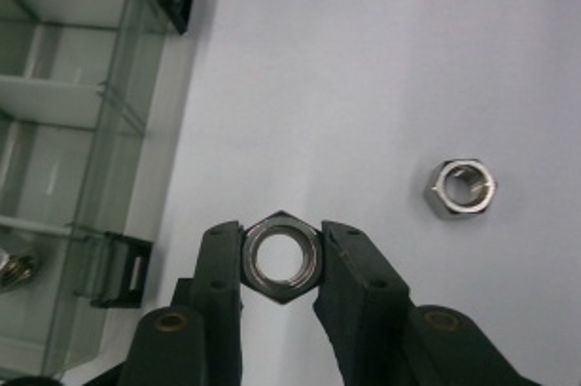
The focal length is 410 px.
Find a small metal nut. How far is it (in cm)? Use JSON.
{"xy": [466, 171], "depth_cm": 15.0}
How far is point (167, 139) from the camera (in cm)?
17.4
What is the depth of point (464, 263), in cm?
15.4
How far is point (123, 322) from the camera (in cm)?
16.6
